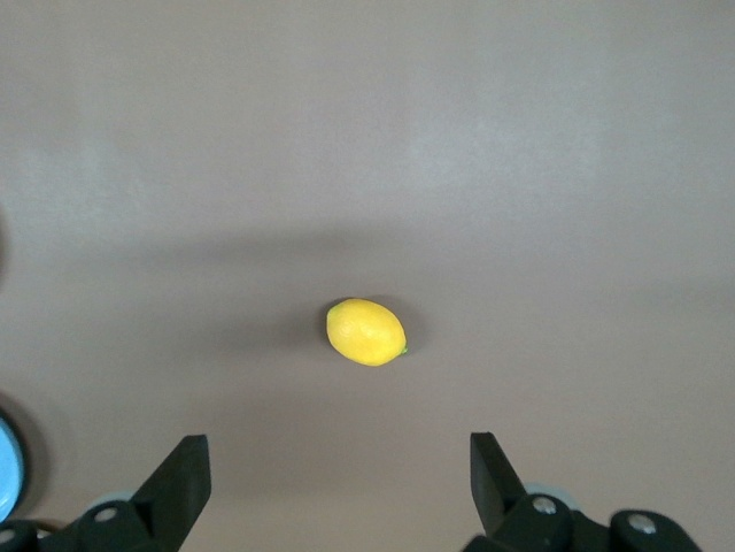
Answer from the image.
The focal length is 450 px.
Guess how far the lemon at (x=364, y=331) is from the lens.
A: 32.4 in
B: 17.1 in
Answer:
B
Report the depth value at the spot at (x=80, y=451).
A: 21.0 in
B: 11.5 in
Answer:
A
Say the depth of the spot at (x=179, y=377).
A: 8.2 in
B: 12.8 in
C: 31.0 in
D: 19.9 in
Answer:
D
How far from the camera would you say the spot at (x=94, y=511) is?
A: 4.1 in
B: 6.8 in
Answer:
A
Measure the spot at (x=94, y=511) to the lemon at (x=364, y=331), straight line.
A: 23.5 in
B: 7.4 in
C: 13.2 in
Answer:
C
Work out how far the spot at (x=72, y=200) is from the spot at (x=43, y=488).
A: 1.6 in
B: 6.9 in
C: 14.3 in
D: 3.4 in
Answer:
C
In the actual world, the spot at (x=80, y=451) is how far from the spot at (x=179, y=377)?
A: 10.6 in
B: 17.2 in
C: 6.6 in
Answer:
C
